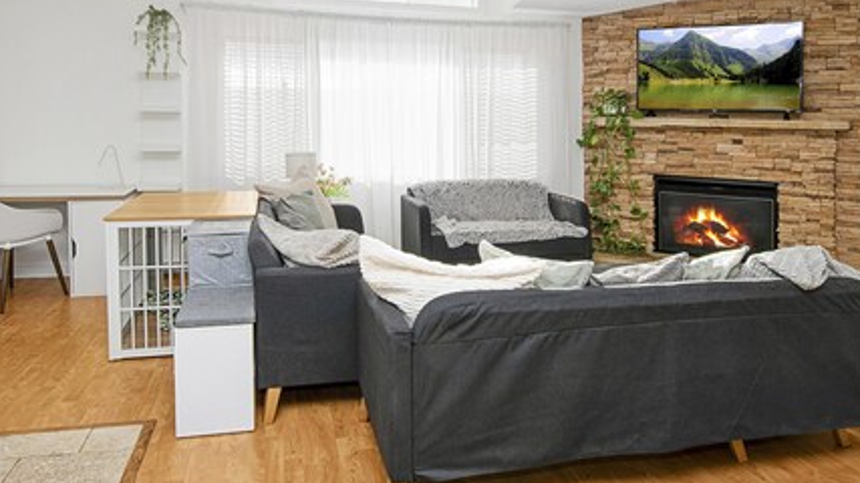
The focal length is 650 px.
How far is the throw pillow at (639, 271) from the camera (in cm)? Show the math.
Edges: (589, 281), (689, 261)
Actual size ≈ 38.8 cm
Size in pixels = √((689 - 589)² + (281 - 261)²) = 102 px
Depth = focal length · actual size / size in pixels = 650 · 38.8 / 102 = 247.3 cm
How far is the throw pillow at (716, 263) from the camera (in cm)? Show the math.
Edges: (683, 273), (744, 260)
Actual size ≈ 23.7 cm
Size in pixels = √((744 - 683)² + (273 - 260)²) = 62 px
Depth = focal length · actual size / size in pixels = 650 · 23.7 / 62 = 248.5 cm
